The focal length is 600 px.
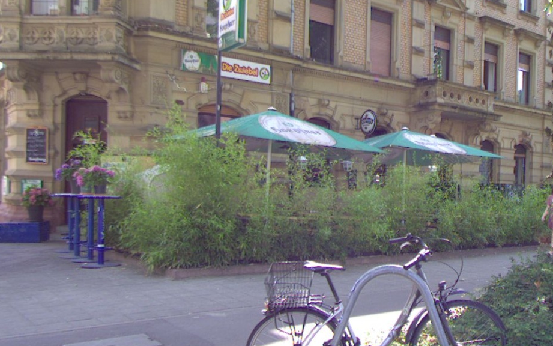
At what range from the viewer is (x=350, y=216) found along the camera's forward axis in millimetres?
11508

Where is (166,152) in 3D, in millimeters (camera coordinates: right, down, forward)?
(-1759, -316, 10028)

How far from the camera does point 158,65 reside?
15.4 meters

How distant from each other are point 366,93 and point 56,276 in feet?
40.5

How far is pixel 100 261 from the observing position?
1079 centimetres

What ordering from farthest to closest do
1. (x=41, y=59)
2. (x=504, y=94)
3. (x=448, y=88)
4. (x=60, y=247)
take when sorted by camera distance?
(x=504, y=94) > (x=448, y=88) > (x=41, y=59) > (x=60, y=247)

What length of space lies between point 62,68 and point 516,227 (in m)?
12.0

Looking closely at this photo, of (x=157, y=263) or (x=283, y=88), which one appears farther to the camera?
(x=283, y=88)

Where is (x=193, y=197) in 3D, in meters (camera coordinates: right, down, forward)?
(-1.32, 0.39, 9.96)

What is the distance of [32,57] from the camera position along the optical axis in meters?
14.6

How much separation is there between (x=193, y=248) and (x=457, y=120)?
1491 centimetres

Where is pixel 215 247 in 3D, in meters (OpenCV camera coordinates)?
(-0.98, 1.18, 9.99)

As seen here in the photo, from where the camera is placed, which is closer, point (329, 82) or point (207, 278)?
point (207, 278)

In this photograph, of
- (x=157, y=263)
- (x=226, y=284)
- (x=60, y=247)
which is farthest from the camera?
(x=60, y=247)

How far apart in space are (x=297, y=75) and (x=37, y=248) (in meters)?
8.45

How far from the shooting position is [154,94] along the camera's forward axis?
15406 mm

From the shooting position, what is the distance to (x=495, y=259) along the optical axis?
12387mm

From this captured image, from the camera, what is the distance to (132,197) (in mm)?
11558

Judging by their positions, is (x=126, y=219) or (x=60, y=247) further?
(x=60, y=247)

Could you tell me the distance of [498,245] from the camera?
45.8 ft

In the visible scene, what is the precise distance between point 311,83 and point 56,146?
7.24m

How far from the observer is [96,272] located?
9.99 meters

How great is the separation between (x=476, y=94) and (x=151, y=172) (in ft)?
44.1
